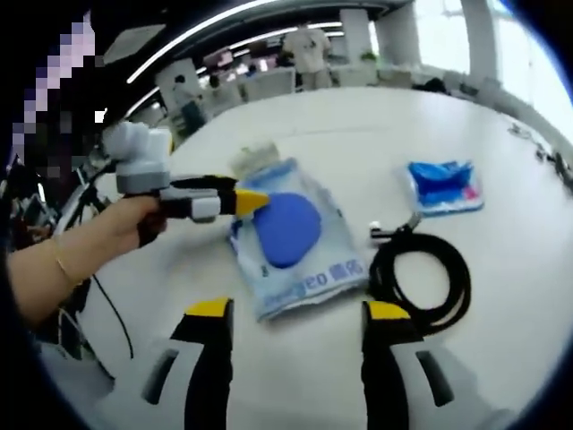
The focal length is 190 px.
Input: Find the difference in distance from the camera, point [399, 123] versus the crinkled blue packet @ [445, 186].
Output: Looks like 18.4 cm.
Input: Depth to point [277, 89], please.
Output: Roughly 135.8 cm.
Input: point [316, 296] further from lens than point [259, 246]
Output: No
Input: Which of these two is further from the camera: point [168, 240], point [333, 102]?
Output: Point [333, 102], by depth.
